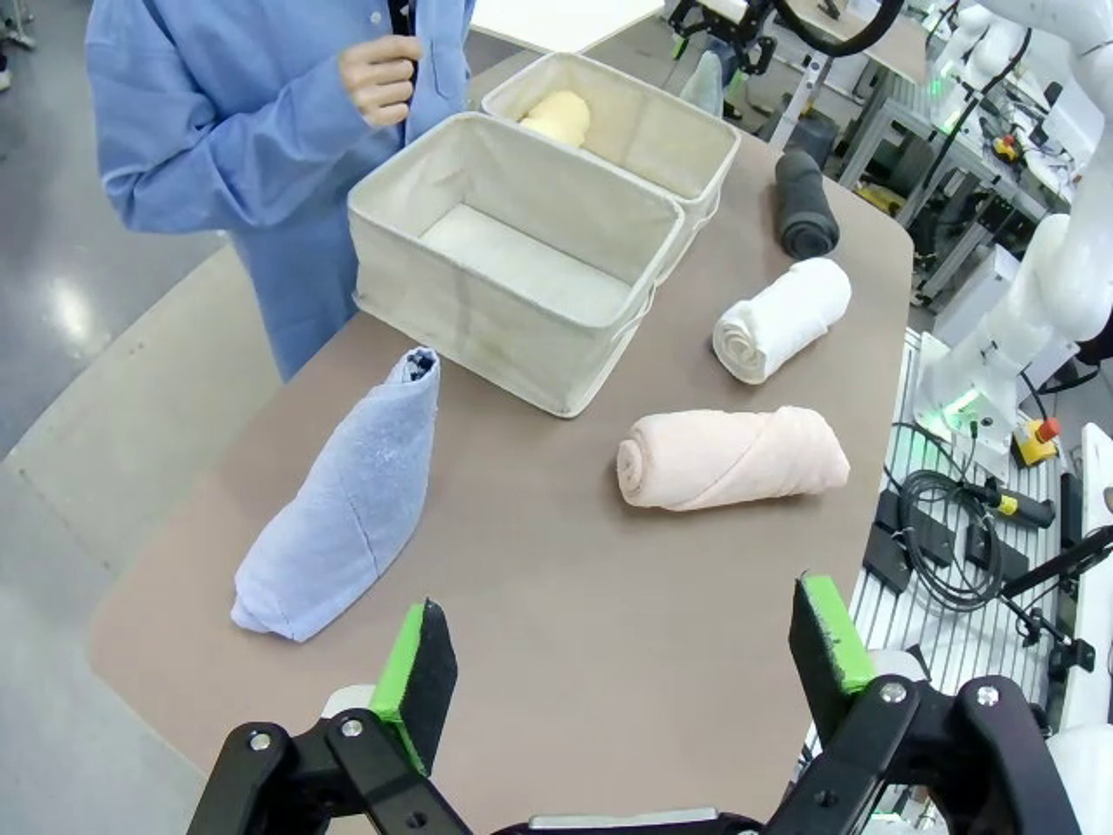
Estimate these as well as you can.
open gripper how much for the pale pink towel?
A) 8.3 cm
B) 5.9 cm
A
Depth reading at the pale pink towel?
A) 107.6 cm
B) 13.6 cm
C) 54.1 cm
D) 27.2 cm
C
